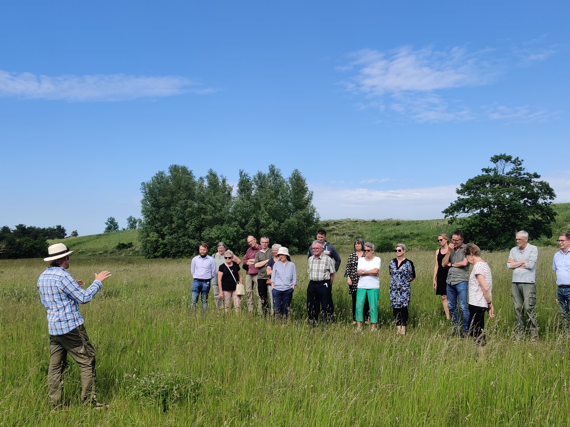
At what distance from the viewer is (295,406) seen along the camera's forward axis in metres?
4.71

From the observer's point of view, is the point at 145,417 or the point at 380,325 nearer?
the point at 145,417

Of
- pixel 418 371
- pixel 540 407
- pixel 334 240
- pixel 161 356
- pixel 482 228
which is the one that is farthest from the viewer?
pixel 334 240

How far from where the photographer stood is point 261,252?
1204cm

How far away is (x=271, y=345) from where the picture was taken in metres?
7.27

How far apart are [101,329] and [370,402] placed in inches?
222

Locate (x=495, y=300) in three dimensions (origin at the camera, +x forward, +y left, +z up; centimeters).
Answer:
(1147, -524, -219)

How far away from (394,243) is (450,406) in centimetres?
4489

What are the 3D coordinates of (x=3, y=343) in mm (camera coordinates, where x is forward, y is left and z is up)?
(7659, 4415, -2066)

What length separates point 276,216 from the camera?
184 feet

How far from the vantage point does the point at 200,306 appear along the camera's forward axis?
11677 millimetres

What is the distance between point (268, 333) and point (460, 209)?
4396 centimetres

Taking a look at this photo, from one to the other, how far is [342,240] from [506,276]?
3677cm

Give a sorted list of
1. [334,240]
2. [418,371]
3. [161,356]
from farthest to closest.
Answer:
1. [334,240]
2. [161,356]
3. [418,371]

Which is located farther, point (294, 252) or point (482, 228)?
point (294, 252)

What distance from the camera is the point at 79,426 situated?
4501mm

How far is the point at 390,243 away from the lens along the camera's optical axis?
1736 inches

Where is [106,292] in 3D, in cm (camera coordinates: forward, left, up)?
(1773, 651, -294)

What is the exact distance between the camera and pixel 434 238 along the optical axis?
50.1 metres

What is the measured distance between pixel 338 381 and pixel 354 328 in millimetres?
3312

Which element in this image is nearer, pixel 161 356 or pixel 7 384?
pixel 7 384

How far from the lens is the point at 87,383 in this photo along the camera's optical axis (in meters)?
5.59

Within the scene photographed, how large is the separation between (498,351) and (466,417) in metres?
2.30
